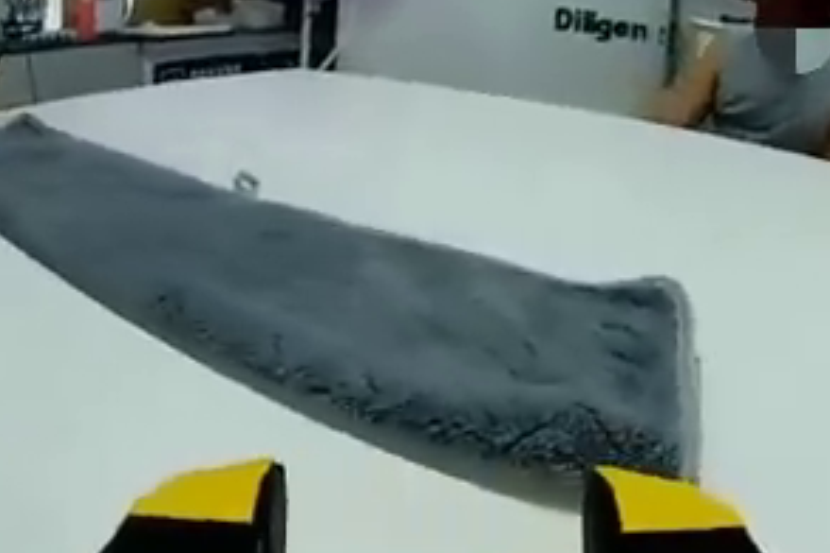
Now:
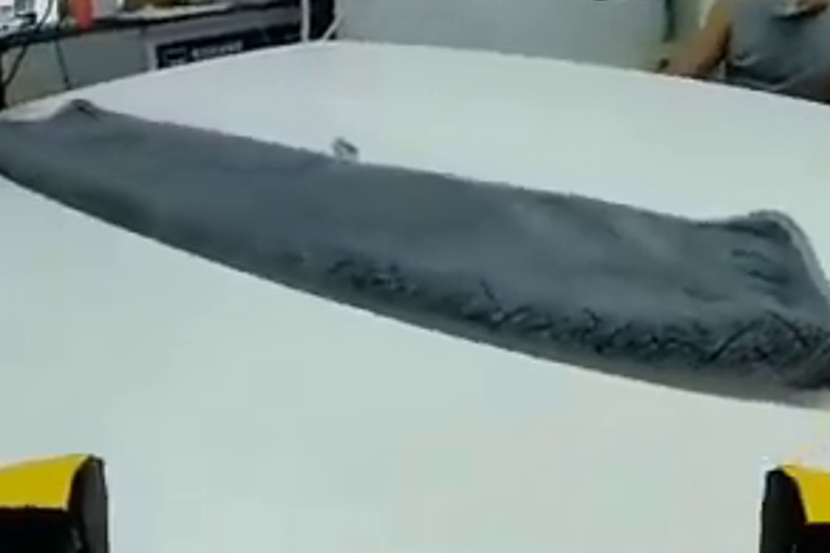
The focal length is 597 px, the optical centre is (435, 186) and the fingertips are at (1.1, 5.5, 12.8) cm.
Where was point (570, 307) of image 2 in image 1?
[351, 372]
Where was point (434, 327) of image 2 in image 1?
[230, 376]
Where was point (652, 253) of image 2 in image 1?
[498, 318]
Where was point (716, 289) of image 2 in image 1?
[555, 368]
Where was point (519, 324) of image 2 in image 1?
[301, 383]
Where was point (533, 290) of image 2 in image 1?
[330, 347]
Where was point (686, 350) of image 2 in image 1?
[471, 439]
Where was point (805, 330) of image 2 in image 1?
[622, 434]
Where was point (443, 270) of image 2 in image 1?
[251, 315]
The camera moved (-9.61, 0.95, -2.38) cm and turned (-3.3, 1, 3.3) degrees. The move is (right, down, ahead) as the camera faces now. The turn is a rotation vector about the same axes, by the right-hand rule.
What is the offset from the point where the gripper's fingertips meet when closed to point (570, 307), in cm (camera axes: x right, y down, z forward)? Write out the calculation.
Match in image 1: (351, 372)
Lens distortion: small
Corrected for the turn = (351, 372) rotated by (3.3, -1, -3.3) degrees = (352, 340)
Disparity in x = 352 - 570 = -218 px
Pixels from centre = 352 - 435 = -83 px
Depth = (focal length * move right - pixels from centre * move ahead) / disparity = (597 * (-9.61) - (-83) * (-2.38)) / (-218) = (-5737.17 - 197.54) / (-218) = -5934.71 / (-218) = 27.2 cm
Right of the camera ≈ 6.4 cm
Down from the camera ≈ 5.7 cm
Offset = (right, down, depth) - fingertips = (6.4, 5.7, 27.2) - (1.1, 5.5, 12.8) = (5.3, 0.2, 14.4) cm
Would closing now pinch that exact spot? no
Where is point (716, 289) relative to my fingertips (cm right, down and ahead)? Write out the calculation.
Match in image 1: (555, 368)
Lens distortion: too large to triangulate
Depth by eye ≈ 28.9 cm
Right of the camera ≈ 14.9 cm
Down from the camera ≈ 5.5 cm
Offset = (right, down, depth) - fingertips = (14.9, 5.5, 28.9) - (1.1, 5.5, 12.8) = (13.8, 0.0, 16.1) cm
Would closing now pinch that exact spot? no
